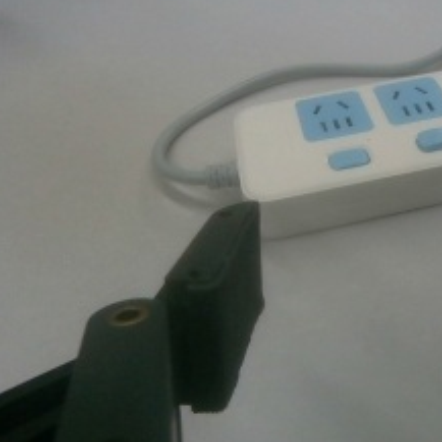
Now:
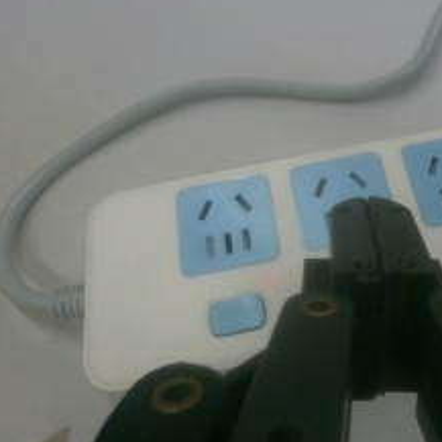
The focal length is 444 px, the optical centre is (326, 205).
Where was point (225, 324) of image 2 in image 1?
[340, 164]
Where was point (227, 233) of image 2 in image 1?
[334, 119]
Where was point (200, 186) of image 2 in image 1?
[311, 99]
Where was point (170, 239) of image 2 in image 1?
[294, 124]
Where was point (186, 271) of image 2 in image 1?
[309, 139]
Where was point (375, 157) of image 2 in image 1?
[431, 79]
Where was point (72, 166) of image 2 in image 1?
[201, 118]
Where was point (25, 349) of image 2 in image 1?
[177, 220]
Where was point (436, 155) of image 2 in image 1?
out of view
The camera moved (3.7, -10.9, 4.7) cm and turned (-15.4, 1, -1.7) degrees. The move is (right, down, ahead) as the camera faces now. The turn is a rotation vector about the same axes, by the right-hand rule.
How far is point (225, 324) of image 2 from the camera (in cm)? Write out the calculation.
Same point in image 1: (340, 164)
Lens distortion: small
With the camera's turn undone = (340, 164) rotated by (15.4, -1, 1.7) degrees = (336, 38)
Disparity in y = 38 - 324 = -286 px
Pixels from centre = 38 - 205 = -167 px
Depth = (focal length * move down - pixels from centre * move ahead) / disparity = (444 * (-10.9) - (-167) * 4.7) / (-286) = (-4839.6 - (-784.9)) / (-286) = -4054.7 / (-286) = 14.2 cm
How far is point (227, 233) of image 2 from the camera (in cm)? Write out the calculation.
Same point in image 1: (334, 119)
Lens distortion: small
With the camera's turn undone = (334, 119) rotated by (15.4, -1, 1.7) degrees = (331, -15)
Disparity in y = -15 - 233 = -248 px
Pixels from centre = -15 - 205 = -220 px
Depth = (focal length * move down - pixels from centre * move ahead) / disparity = (444 * (-10.9) - (-220) * 4.7) / (-248) = (-4839.6 - (-1034)) / (-248) = -3805.6 / (-248) = 15.3 cm
